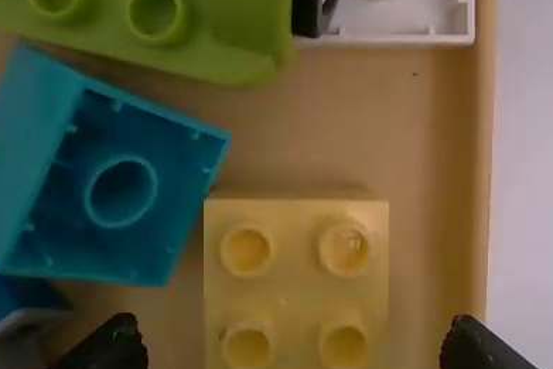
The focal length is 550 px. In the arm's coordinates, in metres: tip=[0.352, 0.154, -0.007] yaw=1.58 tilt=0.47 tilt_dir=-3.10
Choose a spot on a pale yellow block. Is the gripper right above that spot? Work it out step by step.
Pale yellow block: pixel (297, 289)
Where the gripper would land: (292, 343)
Error right in the picture ≈ 0.001 m
Error up in the picture ≈ 0.009 m
Picture right, in the arm's axes = (cos(yaw), sin(yaw)) = (cos(1.58), sin(1.58)) = (-0.009, 1.000)
Picture up, in the arm's axes = (-sin(yaw), cos(yaw)) = (-1.000, -0.009)
Move = error right · picture right + error up · picture up = 0.001 · (-0.009, 1.000) + 0.009 · (-1.000, -0.009) = (-0.009, 0.001) m
New position = tip + move = (0.352, 0.154) + (-0.009, 0.001) = (0.343, 0.155) m
Length of the move = √((-0.009)² + 0.001²) = 0.009 m
Lined up (within 0.02 m)? 0.009 < 0.02, so yes
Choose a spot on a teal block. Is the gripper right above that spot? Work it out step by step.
Teal block: pixel (20, 170)
Where the gripper would land: (292, 343)
Error right in the picture ≈ -0.042 m
Error up in the picture ≈ 0.030 m
Picture right, in the arm's axes = (cos(yaw), sin(yaw)) = (cos(1.58), sin(1.58)) = (-0.009, 1.000)
Picture up, in the arm's axes = (-sin(yaw), cos(yaw)) = (-1.000, -0.009)
Move = error right · picture right + error up · picture up = -0.042 · (-0.009, 1.000) + 0.030 · (-1.000, -0.009) = (-0.030, -0.042) m
New position = tip + move = (0.352, 0.154) + (-0.030, -0.042) = (0.322, 0.112) m
Length of the move = √((-0.030)² + (-0.042)²) = 0.052 m
Lined up (within 0.02 m)? 0.052 ≥ 0.02, so no
